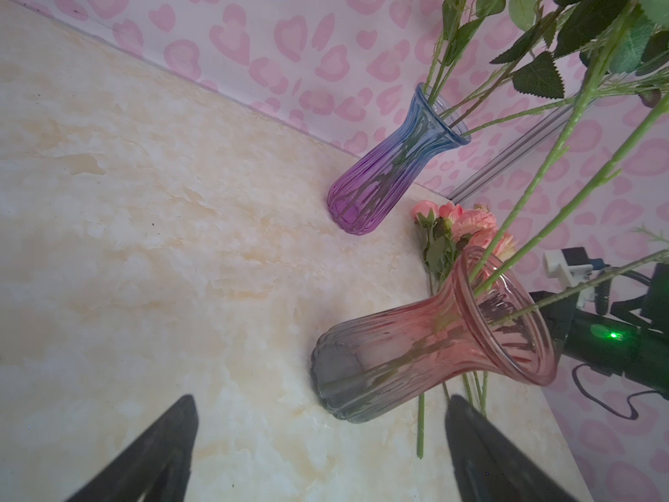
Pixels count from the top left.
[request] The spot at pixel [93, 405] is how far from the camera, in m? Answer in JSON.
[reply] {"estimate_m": 0.209}
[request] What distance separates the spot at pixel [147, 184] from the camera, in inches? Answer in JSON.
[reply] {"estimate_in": 12.7}
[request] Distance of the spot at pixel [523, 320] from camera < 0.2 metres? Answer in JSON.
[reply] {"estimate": false}
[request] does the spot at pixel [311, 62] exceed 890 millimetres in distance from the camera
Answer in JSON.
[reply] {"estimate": false}
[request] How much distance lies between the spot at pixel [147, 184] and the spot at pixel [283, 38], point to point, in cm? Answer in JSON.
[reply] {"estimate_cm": 32.6}
